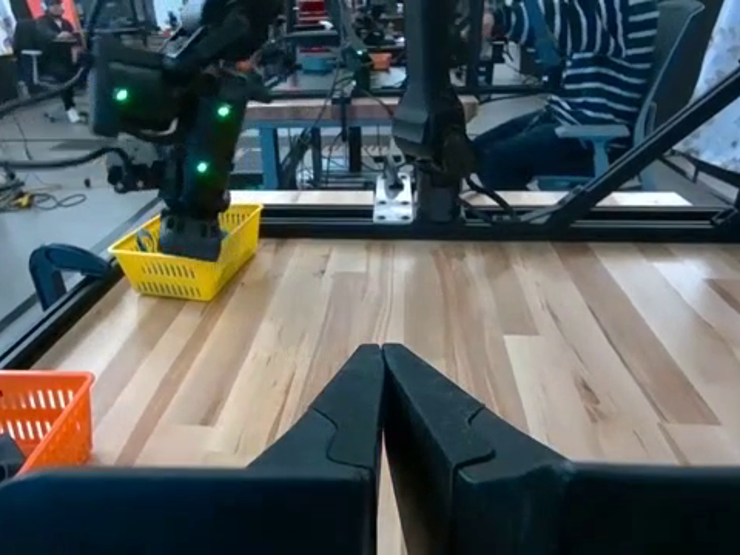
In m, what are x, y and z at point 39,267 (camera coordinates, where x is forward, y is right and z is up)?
(0.527, -0.365, 0.011)

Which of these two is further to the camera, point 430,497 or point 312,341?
point 312,341

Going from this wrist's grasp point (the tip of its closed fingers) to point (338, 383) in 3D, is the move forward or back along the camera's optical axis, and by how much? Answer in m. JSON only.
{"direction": "back", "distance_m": 0.026}

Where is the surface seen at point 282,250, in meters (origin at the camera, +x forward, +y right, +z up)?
(0.613, -0.108, 0.033)

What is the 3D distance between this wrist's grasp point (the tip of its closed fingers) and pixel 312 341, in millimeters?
341

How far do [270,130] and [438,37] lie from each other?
120.7 centimetres

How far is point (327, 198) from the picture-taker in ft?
2.507

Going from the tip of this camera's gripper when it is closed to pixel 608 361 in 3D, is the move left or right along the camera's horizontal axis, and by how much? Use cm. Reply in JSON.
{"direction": "right", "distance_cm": 19.1}

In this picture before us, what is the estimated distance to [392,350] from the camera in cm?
10.2

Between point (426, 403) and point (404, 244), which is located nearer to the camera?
point (426, 403)

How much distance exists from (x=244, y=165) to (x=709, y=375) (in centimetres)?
203.7

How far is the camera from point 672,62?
162.3 centimetres

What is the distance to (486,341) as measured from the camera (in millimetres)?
443

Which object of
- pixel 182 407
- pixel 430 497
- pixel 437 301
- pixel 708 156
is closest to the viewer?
pixel 430 497

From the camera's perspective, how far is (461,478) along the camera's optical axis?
0.058m

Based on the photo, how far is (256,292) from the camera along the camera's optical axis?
1.720 ft

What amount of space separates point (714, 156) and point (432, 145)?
312.0 centimetres

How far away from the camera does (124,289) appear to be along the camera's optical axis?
1.735 ft

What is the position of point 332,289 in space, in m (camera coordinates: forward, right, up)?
(0.526, -0.041, -0.012)

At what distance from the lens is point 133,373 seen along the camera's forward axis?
405 millimetres

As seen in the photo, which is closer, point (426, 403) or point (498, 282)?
point (426, 403)

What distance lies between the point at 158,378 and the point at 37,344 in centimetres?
12.4

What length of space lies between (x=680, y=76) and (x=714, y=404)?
1664 mm

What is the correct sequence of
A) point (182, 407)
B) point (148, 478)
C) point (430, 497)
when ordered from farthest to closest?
point (182, 407) > point (430, 497) > point (148, 478)

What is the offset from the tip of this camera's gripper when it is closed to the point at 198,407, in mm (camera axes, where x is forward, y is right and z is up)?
(260, -134, -79)

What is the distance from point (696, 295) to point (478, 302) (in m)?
0.214

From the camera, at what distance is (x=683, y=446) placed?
0.339 m
